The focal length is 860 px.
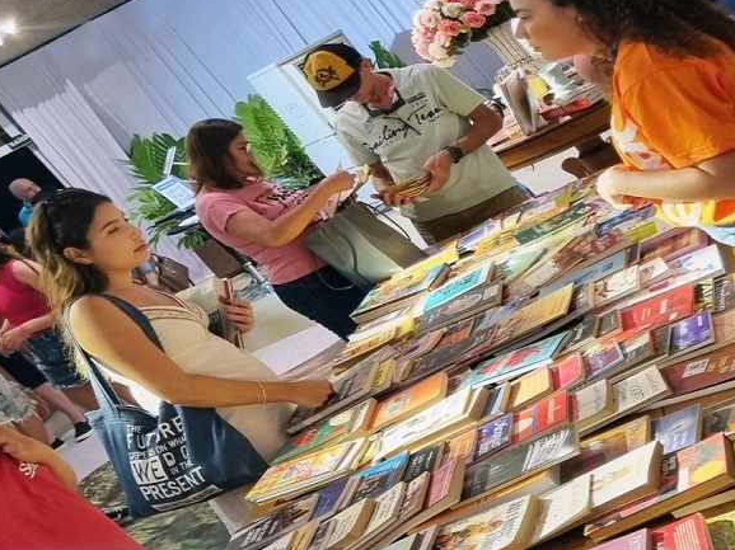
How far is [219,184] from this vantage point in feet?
9.10

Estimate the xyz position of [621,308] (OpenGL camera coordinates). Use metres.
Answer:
(0.50, -0.07, -1.75)

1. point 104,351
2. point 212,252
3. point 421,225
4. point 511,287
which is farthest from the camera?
point 212,252

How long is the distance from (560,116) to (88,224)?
2075 mm

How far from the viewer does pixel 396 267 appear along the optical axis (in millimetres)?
2985

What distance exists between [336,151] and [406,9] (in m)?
1.99

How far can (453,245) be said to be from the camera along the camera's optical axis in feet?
9.35

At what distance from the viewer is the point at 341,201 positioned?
118 inches

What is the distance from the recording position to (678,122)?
138 cm

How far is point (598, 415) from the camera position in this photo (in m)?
1.39

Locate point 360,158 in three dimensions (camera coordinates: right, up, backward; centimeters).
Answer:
(-3, 42, -311)

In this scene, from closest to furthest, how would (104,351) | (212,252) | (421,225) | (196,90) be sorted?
(104,351) → (421,225) → (212,252) → (196,90)

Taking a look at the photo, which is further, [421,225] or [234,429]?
[421,225]

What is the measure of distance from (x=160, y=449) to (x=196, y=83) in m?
8.30

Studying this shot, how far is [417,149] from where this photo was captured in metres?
2.97

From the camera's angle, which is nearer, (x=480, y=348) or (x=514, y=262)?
(x=480, y=348)

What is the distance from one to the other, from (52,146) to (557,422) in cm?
926

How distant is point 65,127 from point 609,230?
8.62 m

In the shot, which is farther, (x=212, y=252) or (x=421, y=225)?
(x=212, y=252)

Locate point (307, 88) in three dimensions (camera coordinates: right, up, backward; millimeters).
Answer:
(-563, 1737, -7993)

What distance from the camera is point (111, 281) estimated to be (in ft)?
6.55

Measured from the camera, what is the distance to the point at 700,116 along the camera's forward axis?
1.36 metres

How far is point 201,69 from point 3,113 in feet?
7.46
